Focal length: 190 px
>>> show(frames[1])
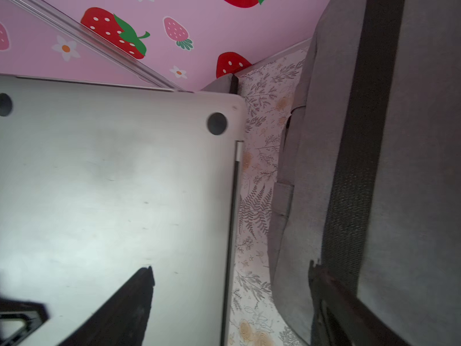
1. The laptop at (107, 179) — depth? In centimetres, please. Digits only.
14.9
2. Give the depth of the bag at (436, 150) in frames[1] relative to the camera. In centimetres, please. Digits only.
14.9
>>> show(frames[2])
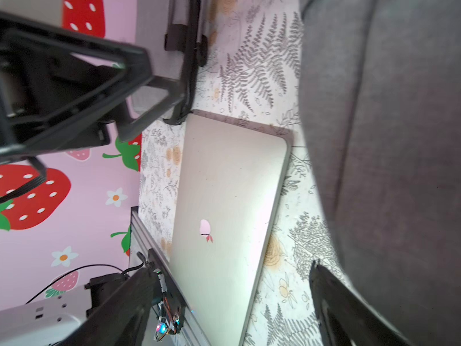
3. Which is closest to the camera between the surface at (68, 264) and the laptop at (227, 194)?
laptop at (227, 194)
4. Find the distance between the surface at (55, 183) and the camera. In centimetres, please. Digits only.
53.9
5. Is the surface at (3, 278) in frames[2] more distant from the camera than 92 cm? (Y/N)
N
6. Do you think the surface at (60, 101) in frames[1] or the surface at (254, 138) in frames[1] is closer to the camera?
surface at (60, 101) in frames[1]
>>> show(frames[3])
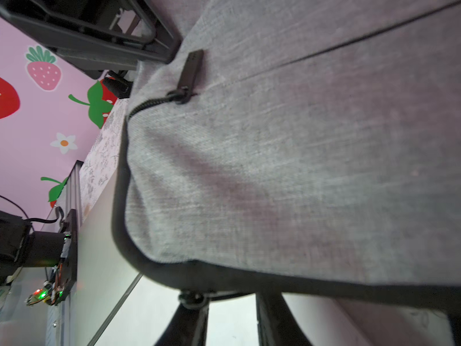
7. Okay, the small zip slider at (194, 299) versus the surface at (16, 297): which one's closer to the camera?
small zip slider at (194, 299)
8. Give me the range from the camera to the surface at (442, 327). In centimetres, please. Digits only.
8.6
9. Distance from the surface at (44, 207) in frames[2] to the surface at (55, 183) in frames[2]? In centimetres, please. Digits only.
6.7
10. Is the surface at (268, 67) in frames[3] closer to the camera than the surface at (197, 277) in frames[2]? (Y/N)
Y
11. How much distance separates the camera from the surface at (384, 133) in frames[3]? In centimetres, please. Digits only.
5.2
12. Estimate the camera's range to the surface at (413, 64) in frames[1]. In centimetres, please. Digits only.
17.4
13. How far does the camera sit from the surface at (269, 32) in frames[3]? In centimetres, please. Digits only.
8.4
